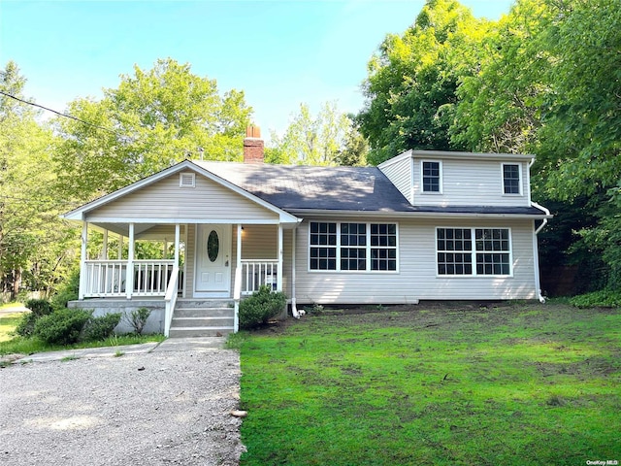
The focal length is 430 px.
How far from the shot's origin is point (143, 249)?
1219 inches

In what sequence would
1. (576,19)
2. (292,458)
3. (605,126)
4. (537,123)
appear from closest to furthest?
1. (292,458)
2. (605,126)
3. (576,19)
4. (537,123)

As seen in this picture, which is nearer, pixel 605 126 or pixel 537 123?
pixel 605 126

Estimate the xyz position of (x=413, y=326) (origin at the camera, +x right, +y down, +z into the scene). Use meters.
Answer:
(2.30, 2.09, 9.48)

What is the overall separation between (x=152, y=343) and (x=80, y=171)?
19799mm

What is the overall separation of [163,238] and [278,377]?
1059cm

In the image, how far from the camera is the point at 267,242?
1260 centimetres

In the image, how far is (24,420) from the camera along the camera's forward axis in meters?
4.34

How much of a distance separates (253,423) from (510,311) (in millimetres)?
9459

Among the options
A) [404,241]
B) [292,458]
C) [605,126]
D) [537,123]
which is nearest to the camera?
[292,458]

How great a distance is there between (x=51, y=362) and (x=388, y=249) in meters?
8.88

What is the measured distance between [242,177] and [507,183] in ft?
28.4

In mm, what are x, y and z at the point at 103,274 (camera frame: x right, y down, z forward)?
(-5181, 1031, 10641)

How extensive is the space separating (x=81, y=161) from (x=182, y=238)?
47.9 feet

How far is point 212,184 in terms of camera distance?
1066 centimetres

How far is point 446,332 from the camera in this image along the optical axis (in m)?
8.66

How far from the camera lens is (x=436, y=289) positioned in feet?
42.1

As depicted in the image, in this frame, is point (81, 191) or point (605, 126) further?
point (81, 191)

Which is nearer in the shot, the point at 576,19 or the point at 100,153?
the point at 576,19

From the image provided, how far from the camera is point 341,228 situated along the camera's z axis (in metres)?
12.6

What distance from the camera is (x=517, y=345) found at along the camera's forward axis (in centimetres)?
720

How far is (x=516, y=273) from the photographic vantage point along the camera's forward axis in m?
13.1

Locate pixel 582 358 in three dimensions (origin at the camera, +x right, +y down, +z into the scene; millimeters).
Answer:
(3883, 1793, 6070)
